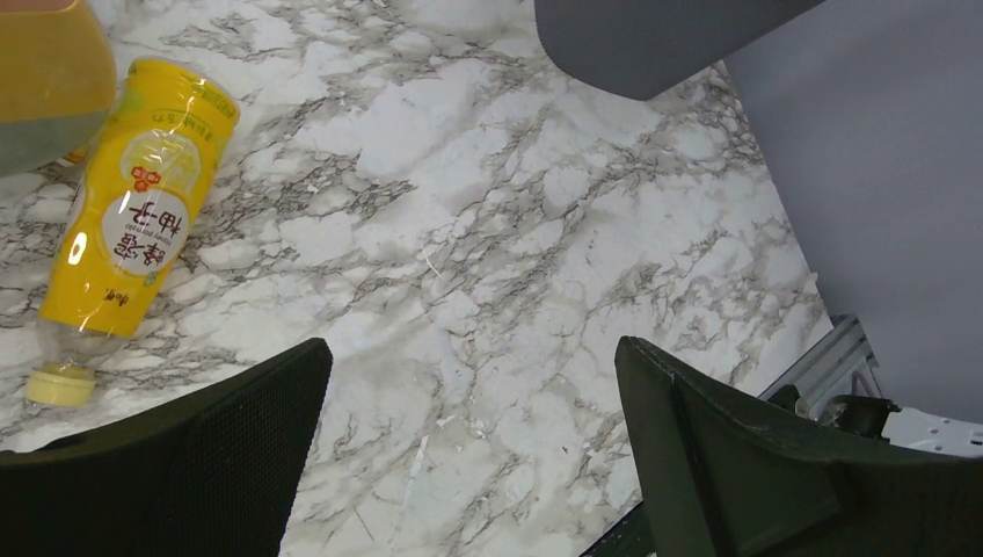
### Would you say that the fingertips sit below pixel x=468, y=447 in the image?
No.

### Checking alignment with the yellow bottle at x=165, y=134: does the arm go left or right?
The yellow bottle at x=165, y=134? left.

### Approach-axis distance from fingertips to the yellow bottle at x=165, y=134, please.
0.19 m.

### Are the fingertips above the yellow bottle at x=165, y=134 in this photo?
No.

